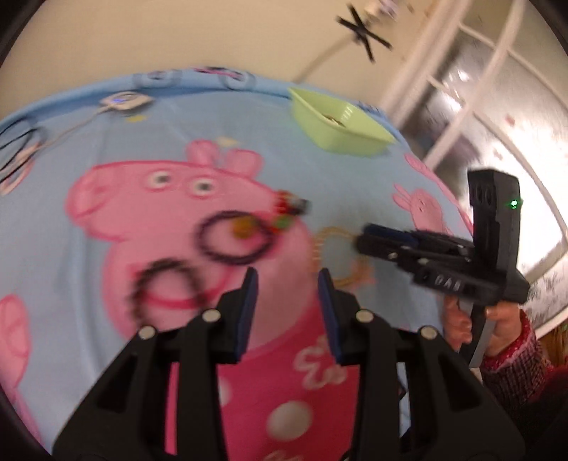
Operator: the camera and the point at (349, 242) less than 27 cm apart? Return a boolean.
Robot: true
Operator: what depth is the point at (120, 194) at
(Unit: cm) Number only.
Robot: 15.7
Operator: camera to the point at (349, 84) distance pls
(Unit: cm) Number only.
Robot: 52.5
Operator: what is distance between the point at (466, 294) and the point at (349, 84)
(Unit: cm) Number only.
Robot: 62.4
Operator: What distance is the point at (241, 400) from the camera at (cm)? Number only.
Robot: 9.9
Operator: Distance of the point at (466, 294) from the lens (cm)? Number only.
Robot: 10.9
